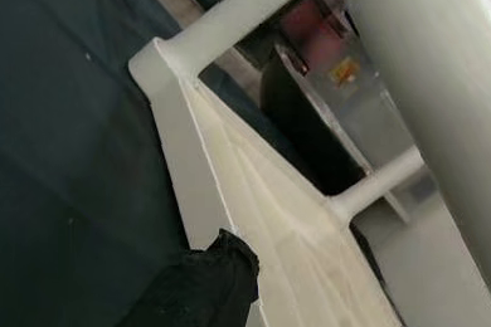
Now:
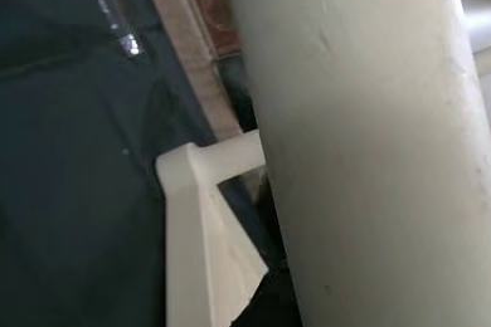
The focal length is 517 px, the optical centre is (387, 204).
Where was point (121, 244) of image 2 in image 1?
[105, 142]
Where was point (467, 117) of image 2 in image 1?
moved
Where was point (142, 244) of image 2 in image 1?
[131, 142]
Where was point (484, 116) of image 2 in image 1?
moved
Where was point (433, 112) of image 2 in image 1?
moved
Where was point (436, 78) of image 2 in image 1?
moved
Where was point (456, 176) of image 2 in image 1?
moved
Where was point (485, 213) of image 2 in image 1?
moved
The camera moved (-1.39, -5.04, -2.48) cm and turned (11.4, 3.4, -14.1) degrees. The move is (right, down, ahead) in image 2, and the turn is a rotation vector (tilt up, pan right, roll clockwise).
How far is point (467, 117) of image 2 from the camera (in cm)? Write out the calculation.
In image 1: it moved, so can't triangulate
Estimated depth ≈ 6.5 cm
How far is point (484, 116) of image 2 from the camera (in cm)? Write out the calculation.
In image 1: it moved, so can't triangulate
Estimated depth ≈ 6.9 cm
